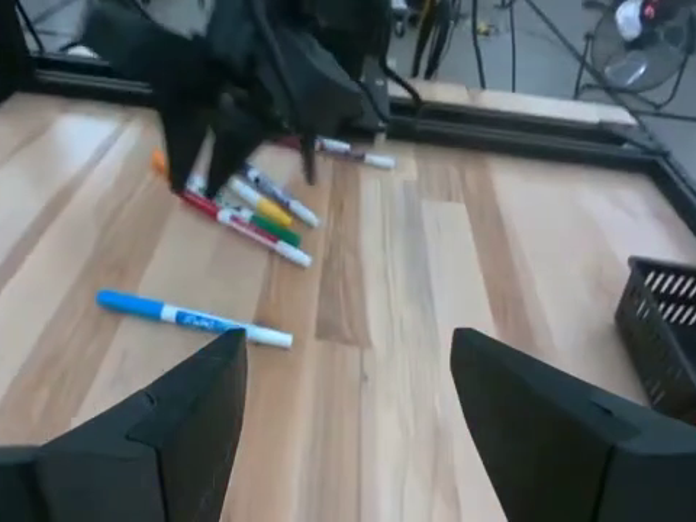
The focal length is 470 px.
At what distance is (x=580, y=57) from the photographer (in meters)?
3.139

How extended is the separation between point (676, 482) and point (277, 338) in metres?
0.269

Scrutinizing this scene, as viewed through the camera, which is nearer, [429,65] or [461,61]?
[429,65]

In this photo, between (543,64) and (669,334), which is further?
(543,64)

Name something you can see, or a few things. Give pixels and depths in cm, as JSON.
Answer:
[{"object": "blue marker", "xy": [187, 319], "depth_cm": 30.5}]

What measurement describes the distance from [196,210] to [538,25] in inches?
157.78

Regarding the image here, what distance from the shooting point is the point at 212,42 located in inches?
10.68

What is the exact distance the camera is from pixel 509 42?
10.985 ft

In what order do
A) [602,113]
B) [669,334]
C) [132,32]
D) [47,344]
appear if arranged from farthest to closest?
[602,113] → [669,334] → [47,344] → [132,32]

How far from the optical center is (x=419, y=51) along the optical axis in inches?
55.28

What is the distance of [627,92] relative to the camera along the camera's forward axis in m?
2.896

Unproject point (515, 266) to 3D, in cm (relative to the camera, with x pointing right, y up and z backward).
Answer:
(14.0, -0.4, -41.1)

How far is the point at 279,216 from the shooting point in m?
0.395

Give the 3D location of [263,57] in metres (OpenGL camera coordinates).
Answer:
(-0.049, 0.118, -0.268)

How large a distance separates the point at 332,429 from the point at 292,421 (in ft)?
0.080

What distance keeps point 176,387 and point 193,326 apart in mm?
251

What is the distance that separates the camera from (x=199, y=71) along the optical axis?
0.264 metres

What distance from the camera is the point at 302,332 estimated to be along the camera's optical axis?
324 mm
